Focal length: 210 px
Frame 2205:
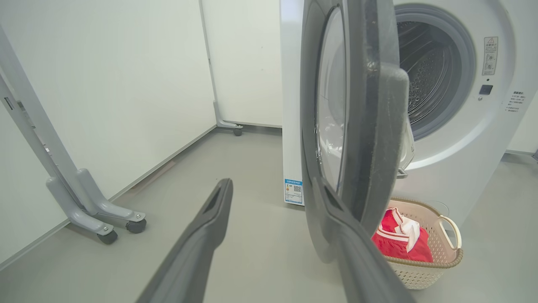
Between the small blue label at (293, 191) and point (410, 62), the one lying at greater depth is the small blue label at (293, 191).
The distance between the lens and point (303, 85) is 50 cm.
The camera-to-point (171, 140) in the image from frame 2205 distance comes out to 106 cm.
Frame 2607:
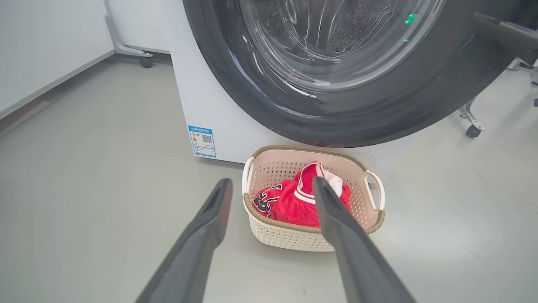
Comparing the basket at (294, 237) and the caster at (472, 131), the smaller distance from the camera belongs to the basket.
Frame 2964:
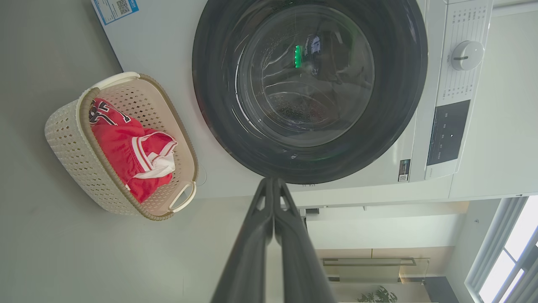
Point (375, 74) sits 37 cm from the camera.
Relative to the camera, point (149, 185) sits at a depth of 34 cm.
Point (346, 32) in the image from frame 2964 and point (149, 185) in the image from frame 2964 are 44 cm apart.
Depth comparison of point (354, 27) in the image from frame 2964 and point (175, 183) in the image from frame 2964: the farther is point (175, 183) in the image from frame 2964.
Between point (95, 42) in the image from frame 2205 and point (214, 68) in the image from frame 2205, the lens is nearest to point (95, 42) in the image from frame 2205.
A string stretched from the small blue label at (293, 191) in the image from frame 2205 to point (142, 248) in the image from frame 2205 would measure 53 cm.
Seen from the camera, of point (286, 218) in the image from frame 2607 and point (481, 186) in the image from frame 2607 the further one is point (481, 186) in the image from frame 2607.
